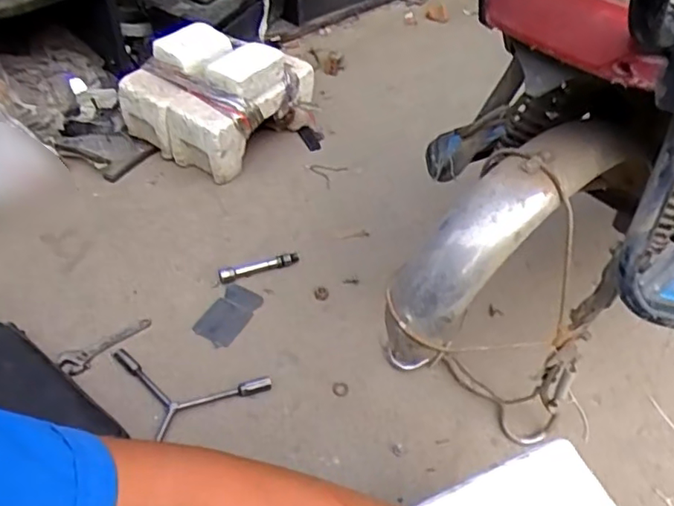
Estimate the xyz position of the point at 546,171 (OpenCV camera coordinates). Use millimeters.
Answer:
(192, -75, 533)

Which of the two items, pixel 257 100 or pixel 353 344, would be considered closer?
pixel 353 344

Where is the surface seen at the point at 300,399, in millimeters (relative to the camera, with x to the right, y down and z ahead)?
(-53, 210, 830)

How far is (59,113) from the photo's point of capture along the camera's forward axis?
4.033ft

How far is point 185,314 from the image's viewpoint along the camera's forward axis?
0.908 m

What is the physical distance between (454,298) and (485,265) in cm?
4.4

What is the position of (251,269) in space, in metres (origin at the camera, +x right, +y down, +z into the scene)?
(-0.142, 0.028, 0.967)

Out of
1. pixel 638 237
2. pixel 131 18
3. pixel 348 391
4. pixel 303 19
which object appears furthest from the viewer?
pixel 303 19

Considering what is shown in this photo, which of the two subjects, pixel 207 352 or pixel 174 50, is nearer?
pixel 207 352

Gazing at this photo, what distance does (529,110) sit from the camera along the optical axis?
2.123ft

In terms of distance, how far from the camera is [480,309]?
947 mm

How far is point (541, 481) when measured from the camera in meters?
0.496

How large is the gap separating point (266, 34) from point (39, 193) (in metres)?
0.750

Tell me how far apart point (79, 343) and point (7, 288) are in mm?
172

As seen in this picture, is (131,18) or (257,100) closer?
(257,100)

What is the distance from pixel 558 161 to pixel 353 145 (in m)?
0.816

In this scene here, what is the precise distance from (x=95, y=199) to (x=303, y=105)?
0.458 m

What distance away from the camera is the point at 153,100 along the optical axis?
1.101 metres

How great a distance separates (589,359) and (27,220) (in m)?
0.966

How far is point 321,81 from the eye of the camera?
149.7 cm

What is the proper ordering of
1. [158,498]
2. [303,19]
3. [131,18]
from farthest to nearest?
1. [303,19]
2. [131,18]
3. [158,498]

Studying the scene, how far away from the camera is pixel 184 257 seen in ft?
3.203

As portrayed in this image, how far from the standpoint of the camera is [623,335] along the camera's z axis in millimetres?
923
